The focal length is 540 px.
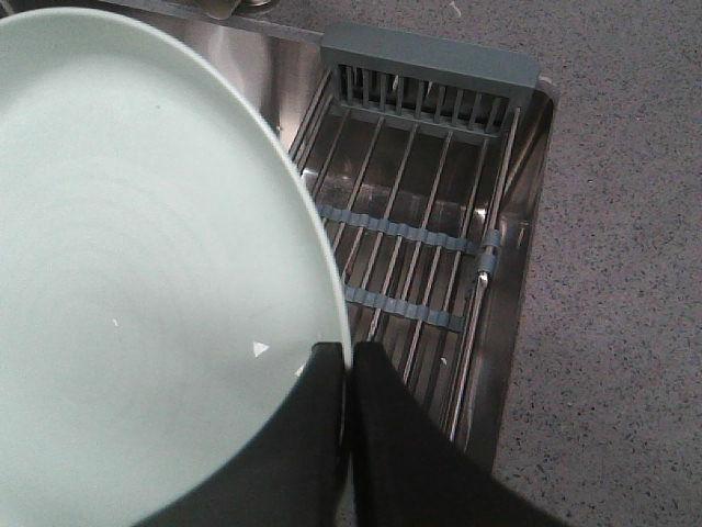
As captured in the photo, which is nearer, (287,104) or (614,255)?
(614,255)

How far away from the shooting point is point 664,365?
340 millimetres

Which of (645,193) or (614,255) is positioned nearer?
(614,255)

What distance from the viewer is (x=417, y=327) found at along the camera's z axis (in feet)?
1.38

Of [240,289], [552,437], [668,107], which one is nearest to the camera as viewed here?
[240,289]

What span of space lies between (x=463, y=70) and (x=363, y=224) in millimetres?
157

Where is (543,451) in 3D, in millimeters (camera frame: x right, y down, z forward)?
(109, 118, 317)

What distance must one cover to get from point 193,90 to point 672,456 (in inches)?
12.63

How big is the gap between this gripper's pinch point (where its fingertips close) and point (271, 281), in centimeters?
3.7

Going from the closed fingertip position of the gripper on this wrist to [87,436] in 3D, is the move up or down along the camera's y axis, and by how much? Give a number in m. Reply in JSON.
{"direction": "down", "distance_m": 0.023}

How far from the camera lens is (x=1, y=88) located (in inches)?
6.19

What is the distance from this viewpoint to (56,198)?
15.7 centimetres

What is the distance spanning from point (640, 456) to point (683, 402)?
4.5 cm

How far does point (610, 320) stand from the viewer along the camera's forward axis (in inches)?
14.07

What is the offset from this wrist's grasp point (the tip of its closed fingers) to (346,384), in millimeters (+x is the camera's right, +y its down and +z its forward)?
(-1, -3, -15)

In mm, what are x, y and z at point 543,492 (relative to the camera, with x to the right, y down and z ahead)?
(105, 136, 305)

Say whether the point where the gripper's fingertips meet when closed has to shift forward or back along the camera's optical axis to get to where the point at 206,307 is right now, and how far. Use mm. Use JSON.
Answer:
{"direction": "forward", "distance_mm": 25}

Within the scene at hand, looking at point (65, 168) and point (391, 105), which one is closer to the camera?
point (65, 168)

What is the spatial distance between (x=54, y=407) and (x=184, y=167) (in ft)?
0.26

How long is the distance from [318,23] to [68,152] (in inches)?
15.73

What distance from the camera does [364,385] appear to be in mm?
96

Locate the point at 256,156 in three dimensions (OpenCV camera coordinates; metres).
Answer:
(-0.025, -0.023, 0.141)

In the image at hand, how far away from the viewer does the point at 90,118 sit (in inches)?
6.04

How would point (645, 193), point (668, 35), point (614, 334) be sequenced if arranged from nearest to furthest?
point (614, 334) → point (645, 193) → point (668, 35)

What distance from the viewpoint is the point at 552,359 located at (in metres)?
0.35

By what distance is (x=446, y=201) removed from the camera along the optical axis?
491 mm

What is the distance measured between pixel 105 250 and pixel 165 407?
0.05 m
